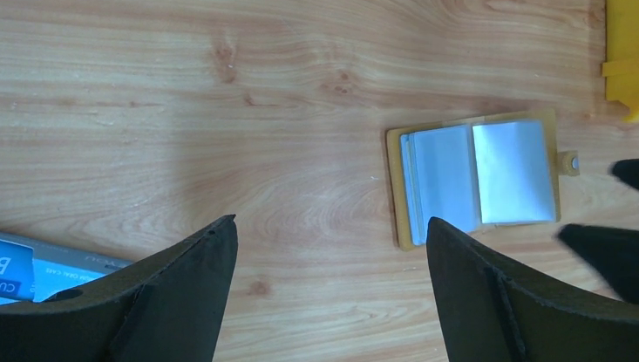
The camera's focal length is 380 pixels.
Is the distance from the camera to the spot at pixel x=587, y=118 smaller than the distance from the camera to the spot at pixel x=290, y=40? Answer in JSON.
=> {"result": false}
